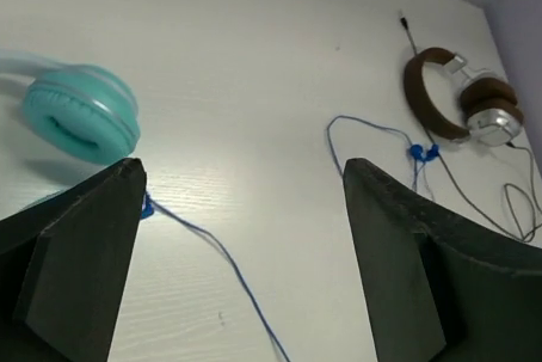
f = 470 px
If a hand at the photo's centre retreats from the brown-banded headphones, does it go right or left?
Left.
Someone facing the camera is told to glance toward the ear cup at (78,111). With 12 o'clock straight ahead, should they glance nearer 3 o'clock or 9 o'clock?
3 o'clock.
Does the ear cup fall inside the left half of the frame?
Yes.
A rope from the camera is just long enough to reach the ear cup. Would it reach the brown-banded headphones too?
No.
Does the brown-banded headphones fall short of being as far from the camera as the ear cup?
No.
